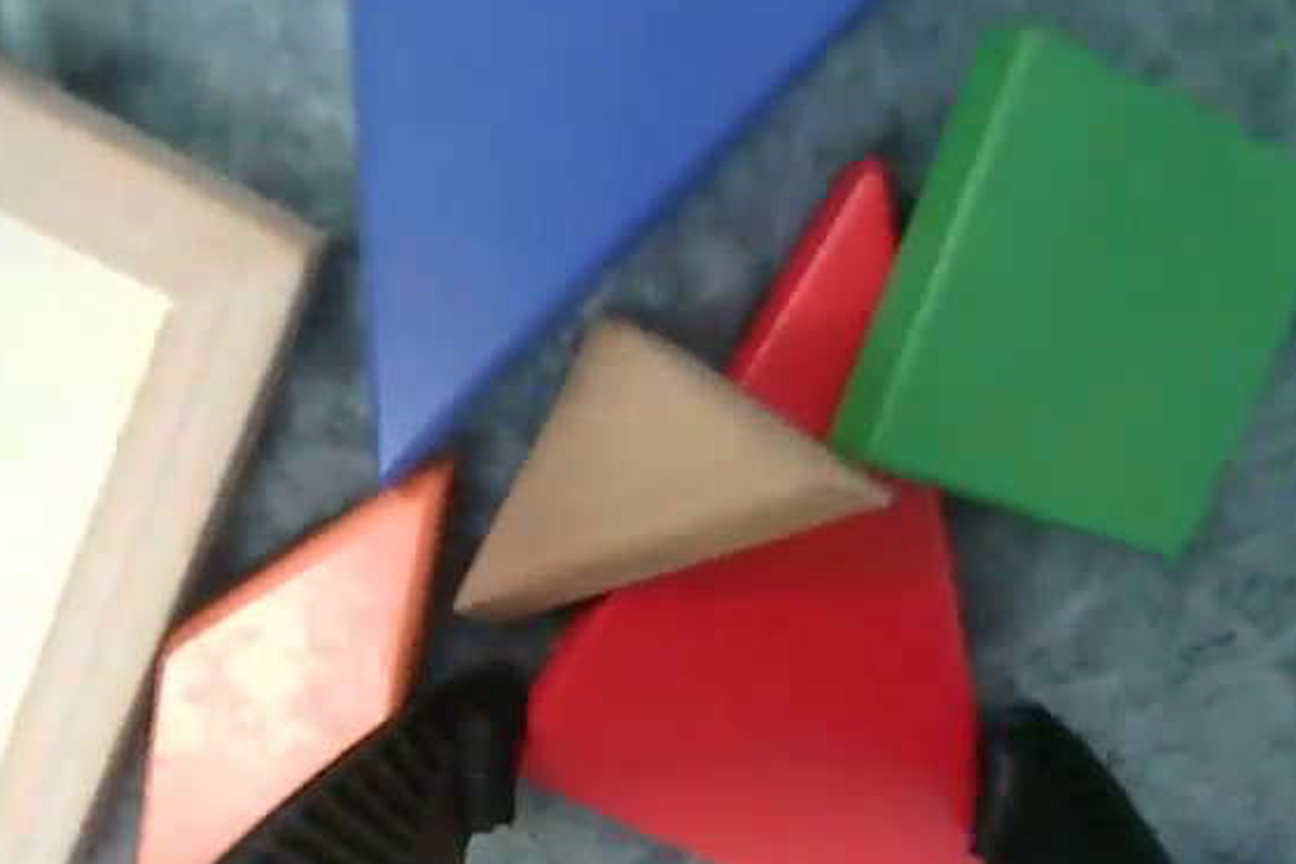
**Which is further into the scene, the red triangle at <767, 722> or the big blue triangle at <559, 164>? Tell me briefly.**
That's the red triangle.

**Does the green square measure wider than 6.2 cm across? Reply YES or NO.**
NO

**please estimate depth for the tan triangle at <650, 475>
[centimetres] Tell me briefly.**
Looks like 9 cm.

